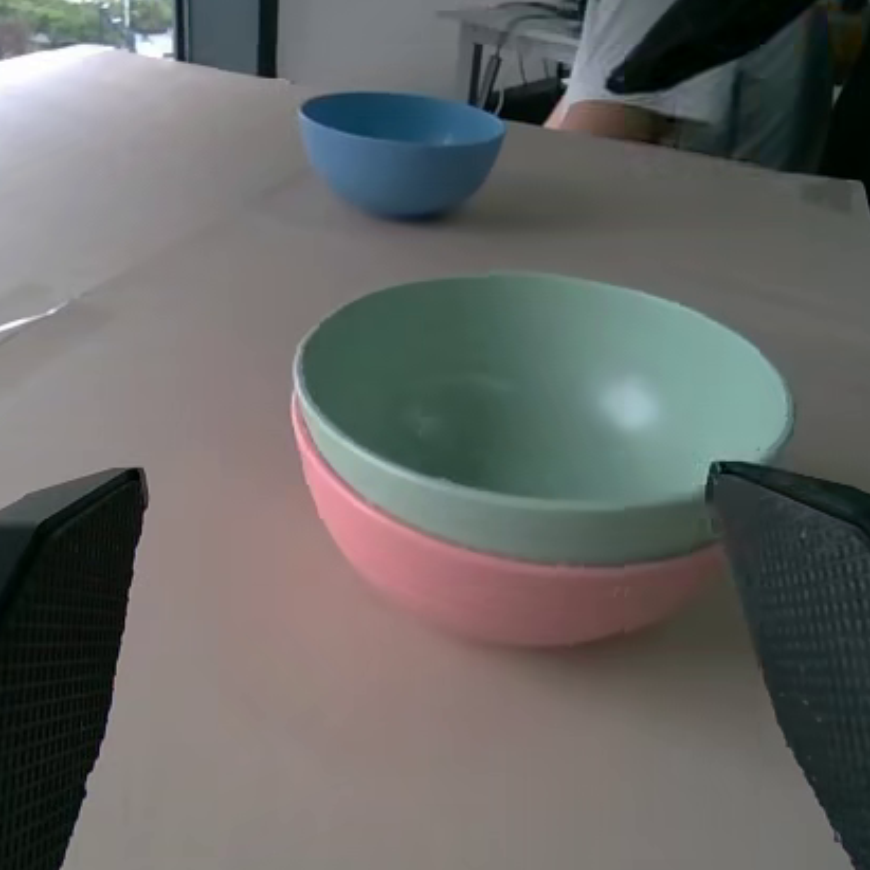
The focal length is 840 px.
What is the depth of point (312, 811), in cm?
19.4
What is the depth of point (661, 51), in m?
0.243
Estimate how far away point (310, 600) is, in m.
0.244
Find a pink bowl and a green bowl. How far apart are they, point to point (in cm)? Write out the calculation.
Pink bowl: pixel (487, 597), depth ≈ 20.8 cm
Green bowl: pixel (526, 415), depth ≈ 29.9 cm
Difference across the image ≈ 5.4 cm
Depth difference = 29.9 - 20.8 = 9.1 cm
Straight-line distance = √(difference across the image² + depth difference²) = √(5.4² + 9.1²) = 10.6 cm
